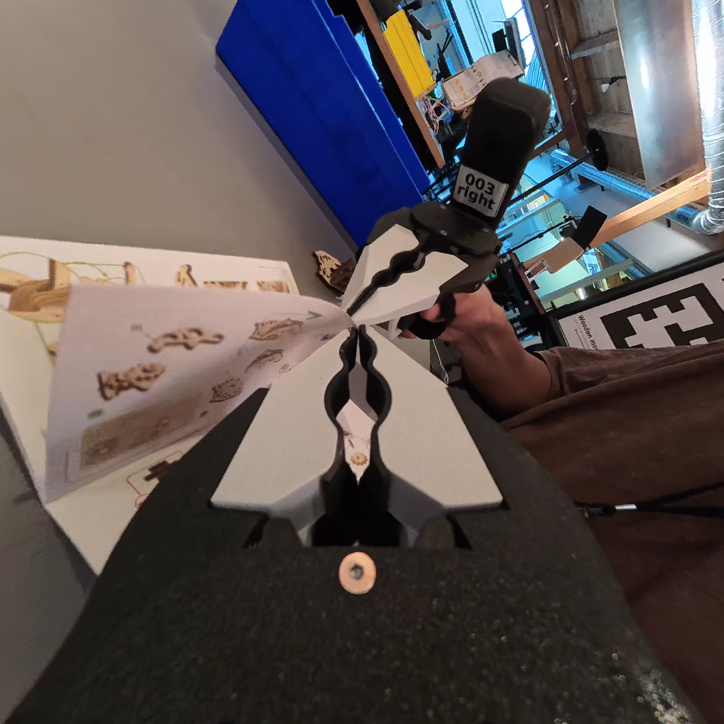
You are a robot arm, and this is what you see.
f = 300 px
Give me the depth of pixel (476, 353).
15.8 inches

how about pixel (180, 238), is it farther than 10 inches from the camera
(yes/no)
no

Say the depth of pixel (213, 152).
9.5 inches

